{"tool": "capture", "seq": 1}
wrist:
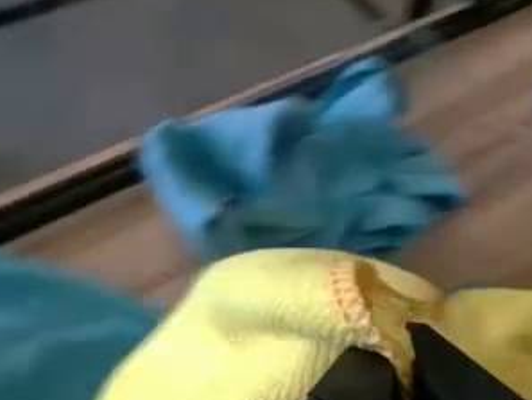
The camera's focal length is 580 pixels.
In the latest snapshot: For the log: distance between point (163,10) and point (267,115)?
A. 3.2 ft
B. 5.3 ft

B

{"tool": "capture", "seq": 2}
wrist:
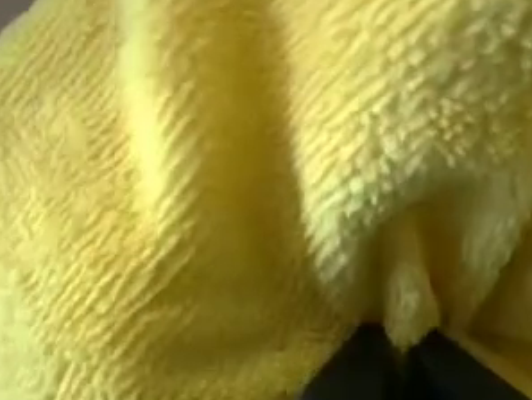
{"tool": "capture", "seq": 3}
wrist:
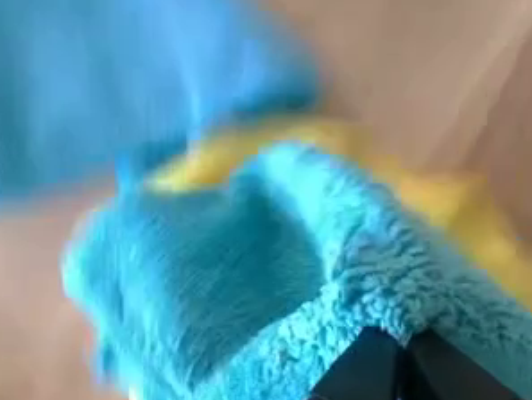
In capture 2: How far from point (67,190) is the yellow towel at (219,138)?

0.1 ft

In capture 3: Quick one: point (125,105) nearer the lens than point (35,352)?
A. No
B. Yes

B

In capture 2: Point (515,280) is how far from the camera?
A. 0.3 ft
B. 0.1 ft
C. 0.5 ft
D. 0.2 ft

A

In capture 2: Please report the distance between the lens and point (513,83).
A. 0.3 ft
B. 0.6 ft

A

